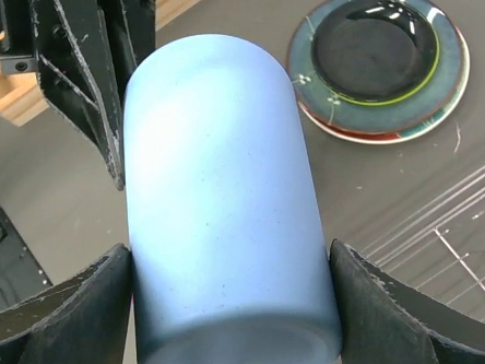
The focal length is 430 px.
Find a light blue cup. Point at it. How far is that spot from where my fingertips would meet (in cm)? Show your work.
Where the fingertips would meet: at (234, 252), depth ≈ 14.9 cm
Light blue cup: at (239, 326), depth ≈ 11.2 cm
Ahead = object depth - fingertip depth = 11.2 - 14.9 = -3.7 cm
Right of the fingertips ≈ 0.2 cm
Down from the fingertips ≈ 1.5 cm
Total distance = √(ahead² + right² + down²) = √((-3.7)² + 0.2² + 1.5²) = 4.0 cm
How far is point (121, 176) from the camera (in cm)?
20.1
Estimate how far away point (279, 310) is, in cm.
11.2
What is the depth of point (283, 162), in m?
0.143
